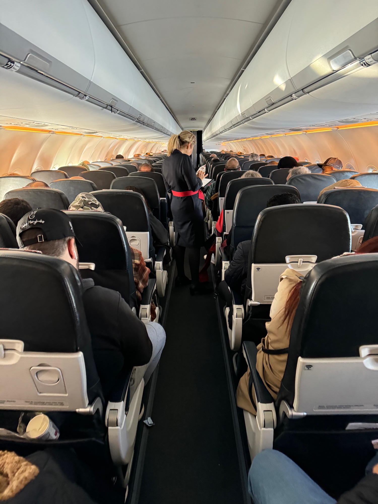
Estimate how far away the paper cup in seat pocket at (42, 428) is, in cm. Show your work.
Endpoints: (25, 433), (59, 433)
Actual size ~ 13.6 cm
Size in the image = 59 - 25 = 34 px
Focal length ~ 290 px
Depth = focal length * actual size / size in the image = 290 * 13.6 / 34 = 116.0 cm
